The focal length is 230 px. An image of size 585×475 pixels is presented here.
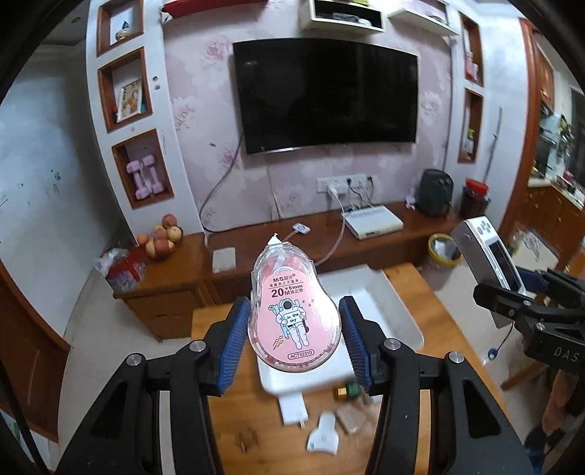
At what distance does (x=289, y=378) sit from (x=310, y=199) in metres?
1.123

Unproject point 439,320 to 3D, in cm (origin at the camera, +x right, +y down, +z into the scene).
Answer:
(37.0, 19.4, 45.7)

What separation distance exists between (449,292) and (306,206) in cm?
114.8

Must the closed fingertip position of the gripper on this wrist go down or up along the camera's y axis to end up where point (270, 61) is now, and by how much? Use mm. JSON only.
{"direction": "up", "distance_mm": 886}

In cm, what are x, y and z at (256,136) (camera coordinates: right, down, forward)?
(-18.3, -53.2, 101.3)

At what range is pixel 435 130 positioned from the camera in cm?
121.9

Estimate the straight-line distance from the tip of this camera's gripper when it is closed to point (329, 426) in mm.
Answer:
339

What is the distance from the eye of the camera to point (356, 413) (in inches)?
12.07

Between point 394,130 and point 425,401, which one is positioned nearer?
point 425,401

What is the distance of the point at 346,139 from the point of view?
3.657 ft

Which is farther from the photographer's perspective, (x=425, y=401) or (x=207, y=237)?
(x=207, y=237)

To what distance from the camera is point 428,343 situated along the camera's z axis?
16.42 inches

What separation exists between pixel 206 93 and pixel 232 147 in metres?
0.336

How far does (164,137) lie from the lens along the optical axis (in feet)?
2.798

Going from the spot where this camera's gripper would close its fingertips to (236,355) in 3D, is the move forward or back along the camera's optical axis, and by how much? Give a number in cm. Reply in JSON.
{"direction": "back", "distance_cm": 4.6}

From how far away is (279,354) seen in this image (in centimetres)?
9.1

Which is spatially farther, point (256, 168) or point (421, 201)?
point (421, 201)

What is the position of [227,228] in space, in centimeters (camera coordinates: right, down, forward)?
(-41.1, -9.6, 136.1)

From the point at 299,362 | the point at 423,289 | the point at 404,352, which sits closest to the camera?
the point at 404,352

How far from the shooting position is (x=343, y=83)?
91.4 cm

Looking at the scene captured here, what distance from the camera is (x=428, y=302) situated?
1.666 ft

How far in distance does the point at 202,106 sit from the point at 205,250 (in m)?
0.765

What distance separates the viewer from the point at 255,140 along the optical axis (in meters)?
1.023

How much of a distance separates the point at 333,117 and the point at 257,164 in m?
0.482

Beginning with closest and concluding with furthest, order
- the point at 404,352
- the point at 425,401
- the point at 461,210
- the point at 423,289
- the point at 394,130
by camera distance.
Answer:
the point at 404,352 → the point at 425,401 → the point at 423,289 → the point at 394,130 → the point at 461,210

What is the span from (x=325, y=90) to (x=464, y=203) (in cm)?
124.6

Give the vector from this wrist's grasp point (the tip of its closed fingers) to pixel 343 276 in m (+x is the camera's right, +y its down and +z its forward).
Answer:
(0.118, 0.042, 0.386)
